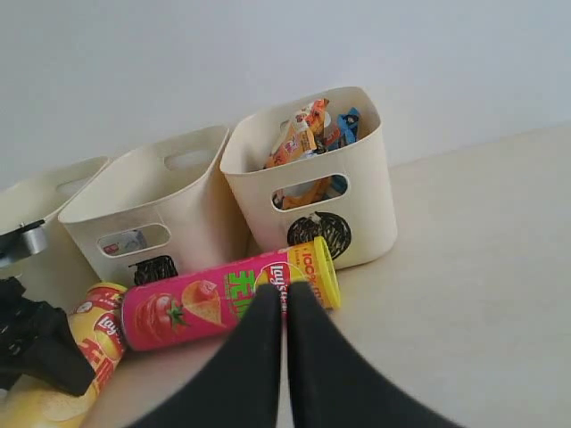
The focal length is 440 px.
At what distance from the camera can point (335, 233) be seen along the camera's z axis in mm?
460

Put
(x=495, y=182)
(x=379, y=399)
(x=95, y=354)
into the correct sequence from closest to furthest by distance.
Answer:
1. (x=379, y=399)
2. (x=95, y=354)
3. (x=495, y=182)

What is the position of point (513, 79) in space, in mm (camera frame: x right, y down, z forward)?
(313, -159, 606)

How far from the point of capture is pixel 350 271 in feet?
1.580

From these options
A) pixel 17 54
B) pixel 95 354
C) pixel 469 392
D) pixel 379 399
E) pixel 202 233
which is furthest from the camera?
pixel 17 54

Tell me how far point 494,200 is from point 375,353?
0.840 feet

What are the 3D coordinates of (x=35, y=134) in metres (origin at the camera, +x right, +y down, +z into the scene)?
(-0.377, -0.094, 0.674)

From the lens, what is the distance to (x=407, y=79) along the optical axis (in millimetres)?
612

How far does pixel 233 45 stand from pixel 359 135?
0.692 ft

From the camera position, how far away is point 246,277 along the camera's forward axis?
1.376ft

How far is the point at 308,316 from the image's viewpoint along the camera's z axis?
0.312ft

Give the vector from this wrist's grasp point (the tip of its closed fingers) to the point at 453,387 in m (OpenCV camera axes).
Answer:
(0.126, 0.109, 0.207)

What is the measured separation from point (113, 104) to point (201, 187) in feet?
0.923

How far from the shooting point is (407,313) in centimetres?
40.4

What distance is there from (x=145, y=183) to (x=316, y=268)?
0.348 m

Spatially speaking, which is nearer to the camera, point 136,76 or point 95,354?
point 95,354

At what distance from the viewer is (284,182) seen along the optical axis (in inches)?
16.93

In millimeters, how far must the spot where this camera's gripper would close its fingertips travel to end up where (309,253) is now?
301

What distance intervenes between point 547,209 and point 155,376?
1.436 ft

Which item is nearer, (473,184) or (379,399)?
(379,399)

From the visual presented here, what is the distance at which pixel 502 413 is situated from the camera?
0.300 meters

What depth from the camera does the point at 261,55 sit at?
0.604 metres

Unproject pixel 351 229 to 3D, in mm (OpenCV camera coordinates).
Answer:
(71, 35, 460)

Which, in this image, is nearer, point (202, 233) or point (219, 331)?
point (219, 331)

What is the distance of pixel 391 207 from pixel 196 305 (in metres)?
0.229

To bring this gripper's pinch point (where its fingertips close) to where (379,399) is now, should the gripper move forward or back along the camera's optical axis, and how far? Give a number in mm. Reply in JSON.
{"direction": "back", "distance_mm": 54}

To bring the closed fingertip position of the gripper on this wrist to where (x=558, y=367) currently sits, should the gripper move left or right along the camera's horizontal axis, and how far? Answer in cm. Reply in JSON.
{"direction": "right", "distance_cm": 19.6}
